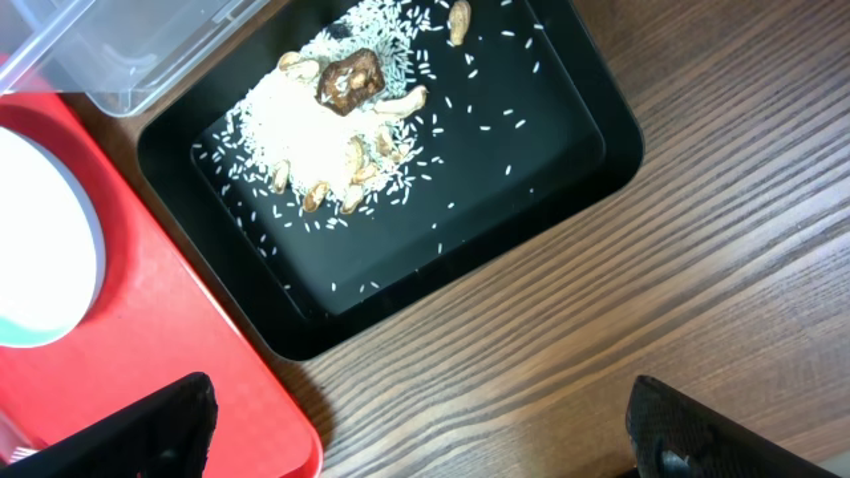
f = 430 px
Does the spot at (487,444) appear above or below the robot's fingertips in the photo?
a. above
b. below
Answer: b
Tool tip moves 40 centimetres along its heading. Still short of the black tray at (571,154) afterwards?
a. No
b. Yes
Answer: a
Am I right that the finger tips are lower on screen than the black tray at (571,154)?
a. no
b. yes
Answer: b
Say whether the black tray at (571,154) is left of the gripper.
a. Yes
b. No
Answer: b
